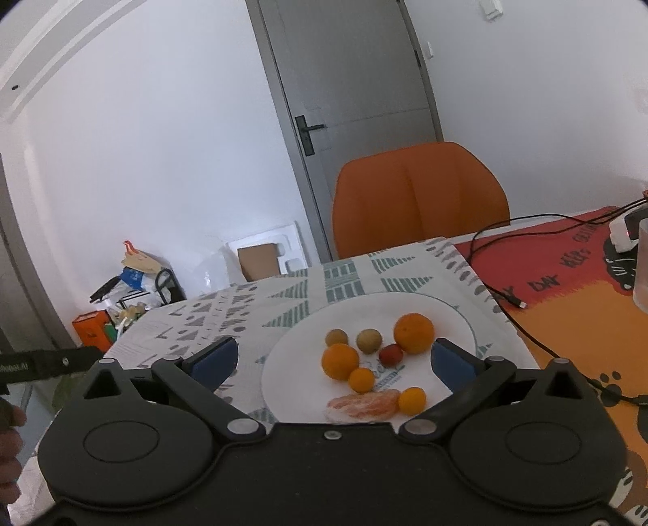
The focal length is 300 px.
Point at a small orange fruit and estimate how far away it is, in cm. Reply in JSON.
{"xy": [412, 329], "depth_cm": 28.3}
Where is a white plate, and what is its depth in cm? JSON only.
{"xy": [298, 391], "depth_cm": 27.5}
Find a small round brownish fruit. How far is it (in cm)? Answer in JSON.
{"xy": [369, 340], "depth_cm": 30.9}
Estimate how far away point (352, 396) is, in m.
0.244
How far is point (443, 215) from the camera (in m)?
0.767
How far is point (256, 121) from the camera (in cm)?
152.1
